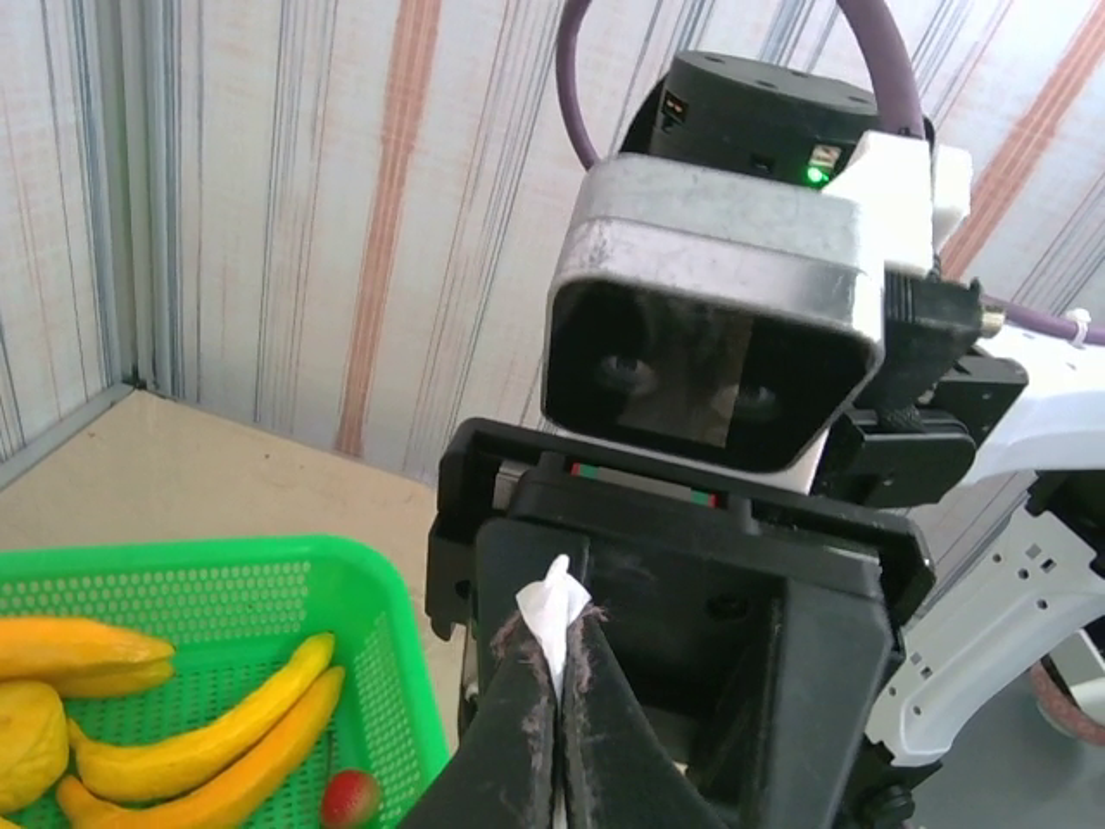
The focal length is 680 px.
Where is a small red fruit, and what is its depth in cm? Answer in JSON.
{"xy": [351, 797], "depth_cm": 43.9}
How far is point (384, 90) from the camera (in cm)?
61.3
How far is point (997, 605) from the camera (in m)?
0.396
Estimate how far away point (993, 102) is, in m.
0.554
